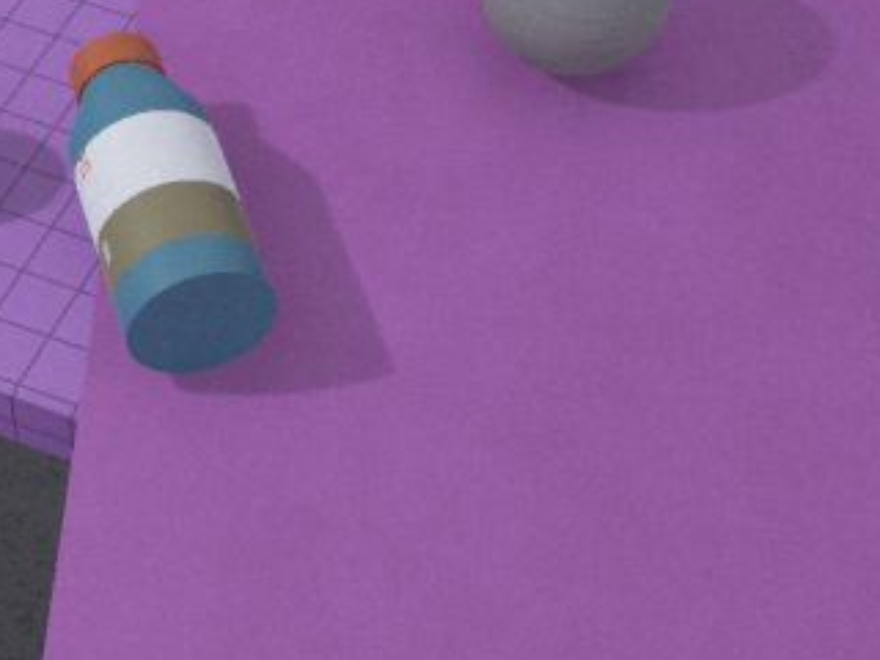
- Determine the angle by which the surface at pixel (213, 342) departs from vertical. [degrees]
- 0°.
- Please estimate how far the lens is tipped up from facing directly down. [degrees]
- 38°.
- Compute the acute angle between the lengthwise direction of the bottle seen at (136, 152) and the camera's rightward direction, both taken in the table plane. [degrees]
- 70°.
